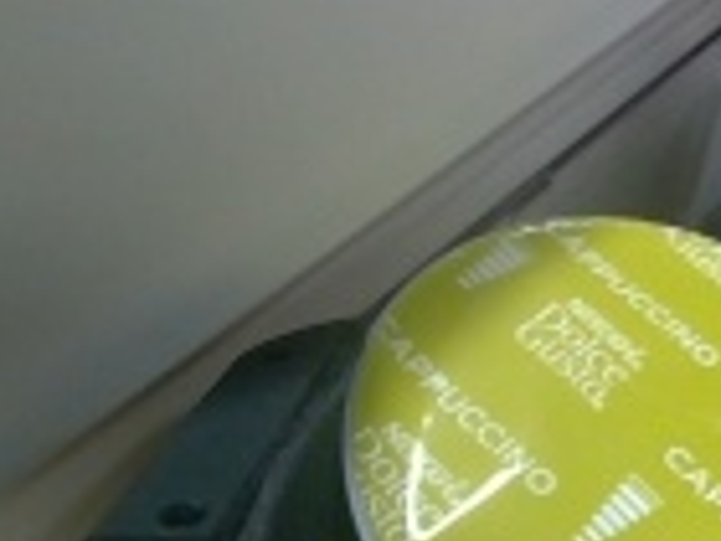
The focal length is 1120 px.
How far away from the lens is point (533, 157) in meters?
0.12

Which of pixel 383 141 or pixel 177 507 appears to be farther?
pixel 383 141

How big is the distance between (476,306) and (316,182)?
1.8 centimetres

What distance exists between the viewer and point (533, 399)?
8.2 cm

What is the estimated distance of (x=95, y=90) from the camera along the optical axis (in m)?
0.08

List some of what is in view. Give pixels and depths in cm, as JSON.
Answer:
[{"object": "capsule", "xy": [646, 486], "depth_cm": 7.8}]

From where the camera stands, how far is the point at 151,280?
0.09 meters

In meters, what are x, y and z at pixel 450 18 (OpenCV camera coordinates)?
(0.008, -0.022, 0.101)

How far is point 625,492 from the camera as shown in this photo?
77mm

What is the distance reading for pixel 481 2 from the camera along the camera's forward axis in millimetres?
103

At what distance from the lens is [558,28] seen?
0.11 metres

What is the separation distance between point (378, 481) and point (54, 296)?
2.6 centimetres

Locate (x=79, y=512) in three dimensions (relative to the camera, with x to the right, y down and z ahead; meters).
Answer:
(-0.019, 0.017, 0.083)

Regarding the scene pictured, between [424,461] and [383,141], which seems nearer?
[424,461]

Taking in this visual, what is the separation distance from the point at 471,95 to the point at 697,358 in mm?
36

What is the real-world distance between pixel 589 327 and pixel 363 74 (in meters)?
0.03

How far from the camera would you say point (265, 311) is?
8.7 cm
